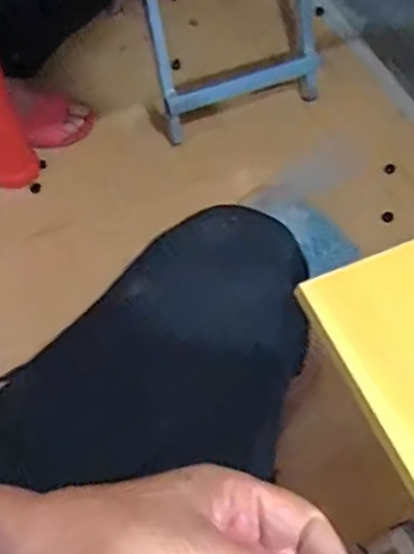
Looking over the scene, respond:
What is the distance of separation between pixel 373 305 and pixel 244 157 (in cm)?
84.4

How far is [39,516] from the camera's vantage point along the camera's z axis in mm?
266

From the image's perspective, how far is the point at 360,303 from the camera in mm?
413

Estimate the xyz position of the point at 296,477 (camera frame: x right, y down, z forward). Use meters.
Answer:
(0.114, 0.256, 0.860)

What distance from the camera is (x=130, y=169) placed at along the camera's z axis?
112.5 centimetres

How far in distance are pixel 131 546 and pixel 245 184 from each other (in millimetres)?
881

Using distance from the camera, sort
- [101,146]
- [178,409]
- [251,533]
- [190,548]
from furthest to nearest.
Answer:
[101,146]
[178,409]
[251,533]
[190,548]

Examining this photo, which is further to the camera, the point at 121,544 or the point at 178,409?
the point at 178,409

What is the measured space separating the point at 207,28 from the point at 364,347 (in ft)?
3.655

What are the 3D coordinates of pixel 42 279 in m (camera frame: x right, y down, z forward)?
(-0.286, 0.004, 1.123)

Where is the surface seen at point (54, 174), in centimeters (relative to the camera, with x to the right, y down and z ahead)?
(-25.4, -17.1, 106.7)

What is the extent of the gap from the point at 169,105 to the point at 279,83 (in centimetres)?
22.5

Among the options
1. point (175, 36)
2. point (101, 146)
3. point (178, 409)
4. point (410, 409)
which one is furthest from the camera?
point (175, 36)

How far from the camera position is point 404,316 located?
41.2 cm

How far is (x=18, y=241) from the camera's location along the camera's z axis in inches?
42.74

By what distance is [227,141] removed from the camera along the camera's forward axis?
119.2cm

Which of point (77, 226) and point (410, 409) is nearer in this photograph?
point (410, 409)

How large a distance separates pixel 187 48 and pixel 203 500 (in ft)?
4.047

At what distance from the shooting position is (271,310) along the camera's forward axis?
468mm

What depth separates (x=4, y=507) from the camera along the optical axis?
26.5cm

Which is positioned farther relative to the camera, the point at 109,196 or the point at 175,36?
the point at 175,36

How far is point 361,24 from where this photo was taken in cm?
130.4

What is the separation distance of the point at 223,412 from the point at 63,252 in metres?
0.722
